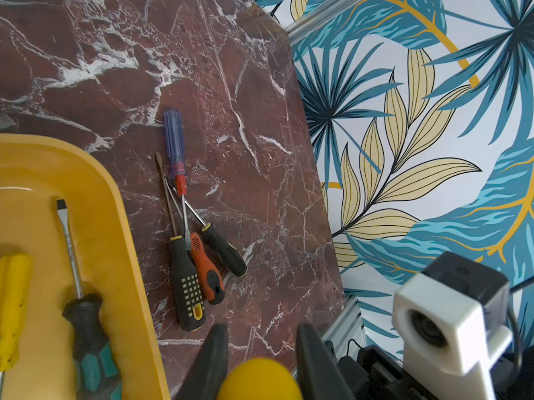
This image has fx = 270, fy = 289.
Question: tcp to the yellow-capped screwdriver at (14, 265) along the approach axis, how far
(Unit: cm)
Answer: 8 centimetres.

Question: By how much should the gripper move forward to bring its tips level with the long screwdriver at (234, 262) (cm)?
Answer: 21 centimetres.

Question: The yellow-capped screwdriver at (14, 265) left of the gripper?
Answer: Yes.

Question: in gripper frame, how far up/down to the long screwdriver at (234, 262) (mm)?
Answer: 162 millimetres down.

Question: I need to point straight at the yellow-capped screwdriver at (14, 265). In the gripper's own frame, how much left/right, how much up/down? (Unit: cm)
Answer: 17 centimetres left; 4 centimetres down.

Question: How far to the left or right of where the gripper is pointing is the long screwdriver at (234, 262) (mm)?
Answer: 36 millimetres left.

